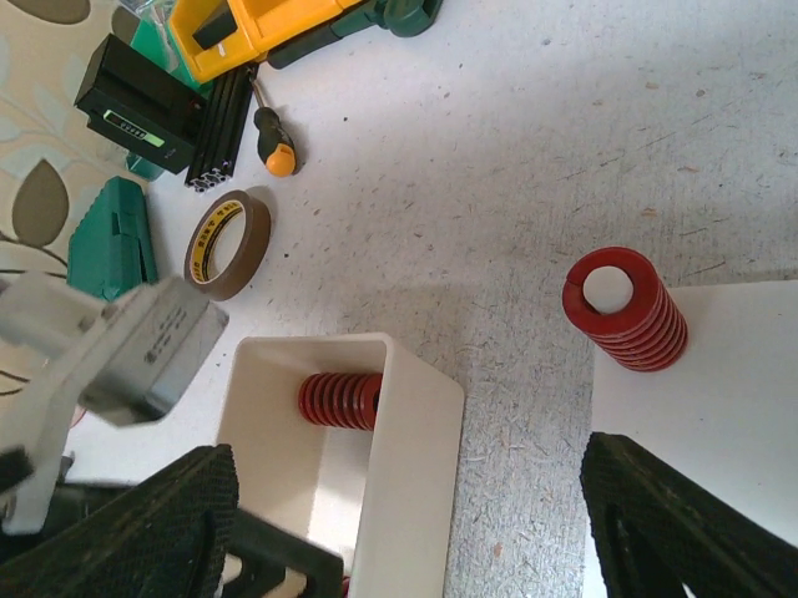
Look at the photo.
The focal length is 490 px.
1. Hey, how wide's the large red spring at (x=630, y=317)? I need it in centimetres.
Around 2.8cm.
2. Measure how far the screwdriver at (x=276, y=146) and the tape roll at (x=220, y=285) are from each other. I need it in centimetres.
Around 12.4cm.
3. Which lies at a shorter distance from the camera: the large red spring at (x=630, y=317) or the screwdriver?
The large red spring.
